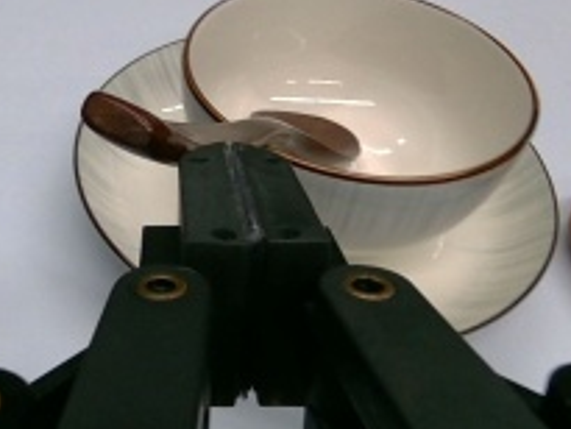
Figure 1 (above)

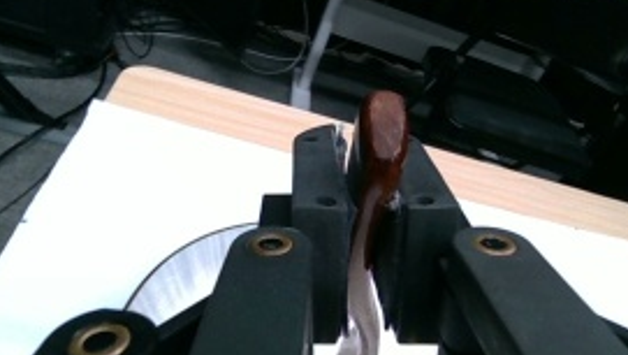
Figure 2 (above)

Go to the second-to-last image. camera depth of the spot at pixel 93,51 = 31.9 centimetres
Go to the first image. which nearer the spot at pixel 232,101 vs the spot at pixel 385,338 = The spot at pixel 385,338
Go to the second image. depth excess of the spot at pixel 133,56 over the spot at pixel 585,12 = 72.5 centimetres
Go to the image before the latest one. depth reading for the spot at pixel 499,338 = 22.7 centimetres
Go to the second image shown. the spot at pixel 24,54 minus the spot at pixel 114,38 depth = -23.6 centimetres
